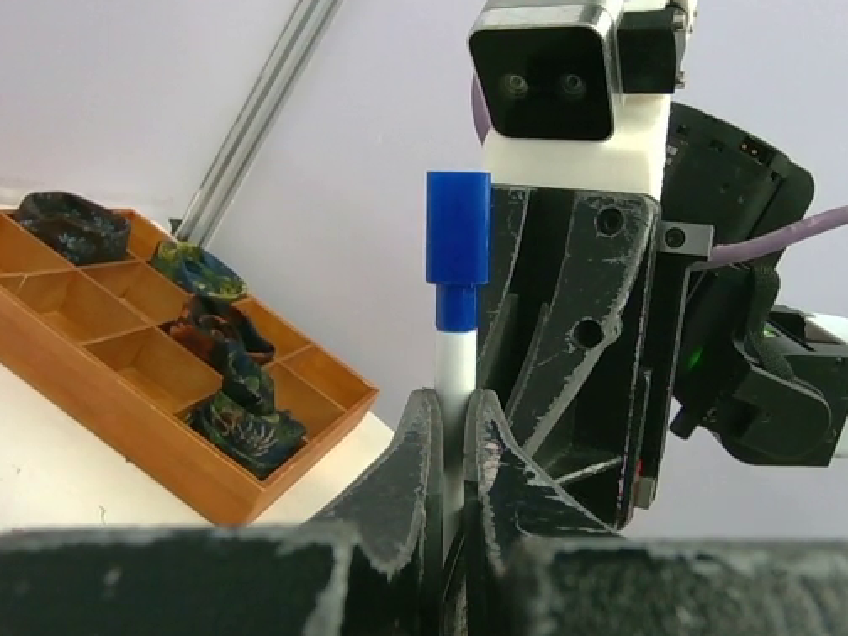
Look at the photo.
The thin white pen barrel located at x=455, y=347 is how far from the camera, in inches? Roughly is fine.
Around 5 inches.
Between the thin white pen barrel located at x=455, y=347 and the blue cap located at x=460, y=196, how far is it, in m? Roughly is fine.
The distance is about 0.03 metres.
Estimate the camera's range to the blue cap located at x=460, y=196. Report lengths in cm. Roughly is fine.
Around 13 centimetres.
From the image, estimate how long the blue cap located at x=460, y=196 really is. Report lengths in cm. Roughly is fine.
It's about 3 centimetres long.
